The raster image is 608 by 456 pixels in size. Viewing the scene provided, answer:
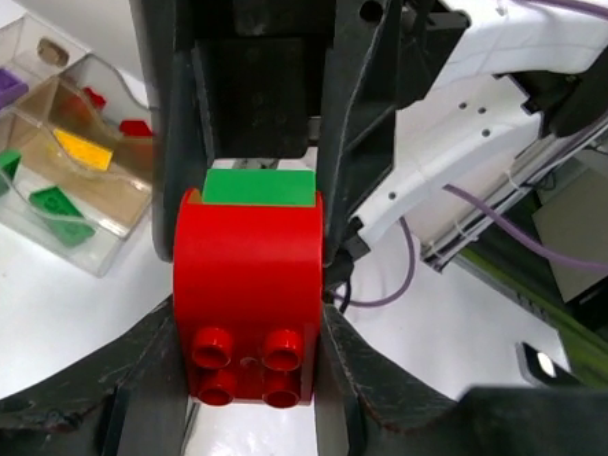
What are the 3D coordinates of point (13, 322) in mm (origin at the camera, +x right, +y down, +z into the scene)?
(-239, 77, 424)

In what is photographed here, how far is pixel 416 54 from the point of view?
308mm

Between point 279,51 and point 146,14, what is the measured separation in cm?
4.7

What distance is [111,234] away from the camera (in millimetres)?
465

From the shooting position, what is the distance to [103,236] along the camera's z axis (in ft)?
1.543

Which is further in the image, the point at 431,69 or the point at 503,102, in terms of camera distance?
the point at 503,102

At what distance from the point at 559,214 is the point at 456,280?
11.014ft

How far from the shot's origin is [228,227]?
0.117m

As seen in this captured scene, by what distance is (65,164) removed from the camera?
526mm

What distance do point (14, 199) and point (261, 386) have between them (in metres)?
0.413

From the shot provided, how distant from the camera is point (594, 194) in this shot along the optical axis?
12.175 feet

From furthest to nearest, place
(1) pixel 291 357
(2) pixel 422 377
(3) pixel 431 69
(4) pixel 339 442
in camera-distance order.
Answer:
1. (2) pixel 422 377
2. (3) pixel 431 69
3. (1) pixel 291 357
4. (4) pixel 339 442

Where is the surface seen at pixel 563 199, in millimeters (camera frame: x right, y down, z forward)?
(1834, -196, 3925)

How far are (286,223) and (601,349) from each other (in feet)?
12.494

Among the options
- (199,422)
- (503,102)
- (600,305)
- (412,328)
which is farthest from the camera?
(600,305)

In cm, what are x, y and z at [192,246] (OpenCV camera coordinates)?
(-2.4, 0.4, 11.5)

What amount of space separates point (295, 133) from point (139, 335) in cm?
11.8

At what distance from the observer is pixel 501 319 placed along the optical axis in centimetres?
91.1

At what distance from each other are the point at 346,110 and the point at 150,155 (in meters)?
0.476

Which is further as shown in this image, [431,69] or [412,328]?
[412,328]

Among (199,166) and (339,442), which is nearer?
(339,442)

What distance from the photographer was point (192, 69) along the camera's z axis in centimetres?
18.1

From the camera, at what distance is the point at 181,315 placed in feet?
0.393
